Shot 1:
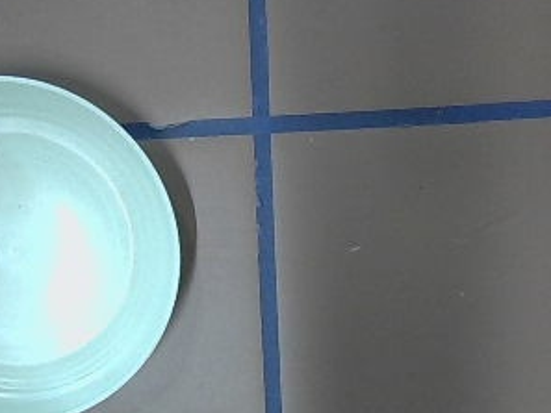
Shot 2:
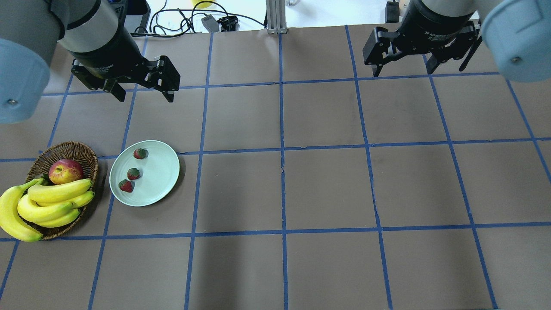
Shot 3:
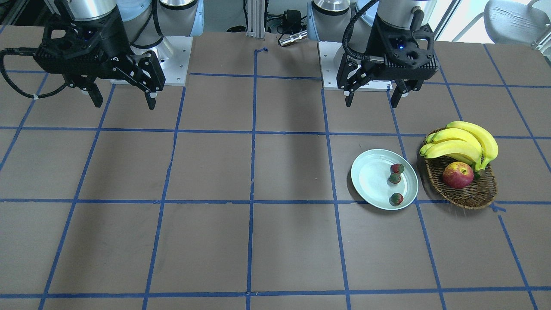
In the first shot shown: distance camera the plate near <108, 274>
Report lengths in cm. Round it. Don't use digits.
Forty-nine centimetres
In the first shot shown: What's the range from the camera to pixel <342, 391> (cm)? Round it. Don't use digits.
Fifty-one centimetres
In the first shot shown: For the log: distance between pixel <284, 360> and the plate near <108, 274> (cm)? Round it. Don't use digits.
Eleven centimetres
